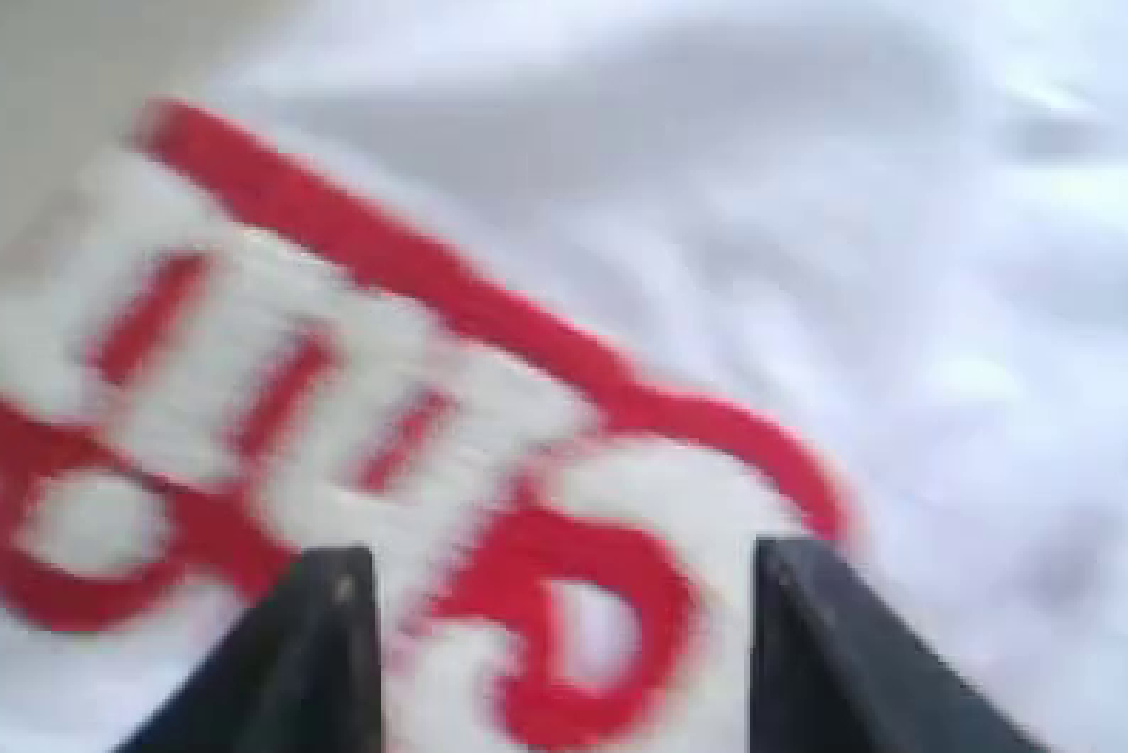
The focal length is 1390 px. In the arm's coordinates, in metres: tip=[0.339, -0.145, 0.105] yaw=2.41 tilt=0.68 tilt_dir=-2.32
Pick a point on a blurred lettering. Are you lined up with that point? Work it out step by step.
Blurred lettering: pixel (407, 504)
Spot straight below the gripper: (545, 691)
Error right in the picture ≈ -0.024 m
Error up in the picture ≈ 0.032 m
Picture right, in the arm's axes = (cos(yaw), sin(yaw)) = (cos(2.41), sin(2.41)) = (-0.744, 0.668)
Picture up, in the arm's axes = (-sin(yaw), cos(yaw)) = (-0.668, -0.744)
Move = error right × picture right + error up × picture up = -0.024 × (-0.744, 0.668) + 0.032 × (-0.668, -0.744) = (-0.004, -0.040) m
Target = tip + move = (0.339, -0.145) + (-0.004, -0.040) = (0.335, -0.185) m
Distance to move = √((-0.004)² + (-0.040)²) = 0.040 m
Lined up (within 0.02 m)? 0.040 ≥ 0.02, so no
